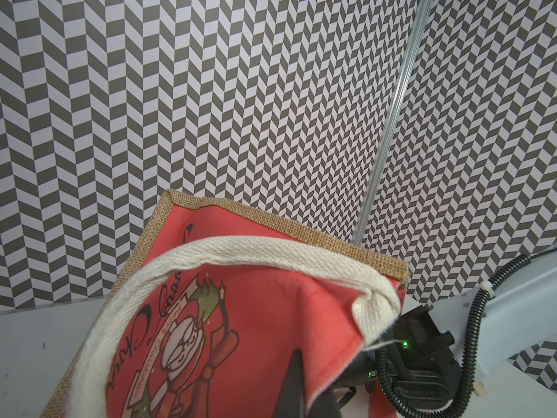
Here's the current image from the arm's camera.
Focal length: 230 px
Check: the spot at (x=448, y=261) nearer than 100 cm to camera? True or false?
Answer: true
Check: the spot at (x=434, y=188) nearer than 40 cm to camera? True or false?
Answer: false
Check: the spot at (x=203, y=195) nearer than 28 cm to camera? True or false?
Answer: false
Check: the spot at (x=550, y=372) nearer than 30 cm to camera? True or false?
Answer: false
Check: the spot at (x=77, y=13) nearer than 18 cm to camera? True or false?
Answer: false
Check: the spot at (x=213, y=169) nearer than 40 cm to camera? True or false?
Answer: false
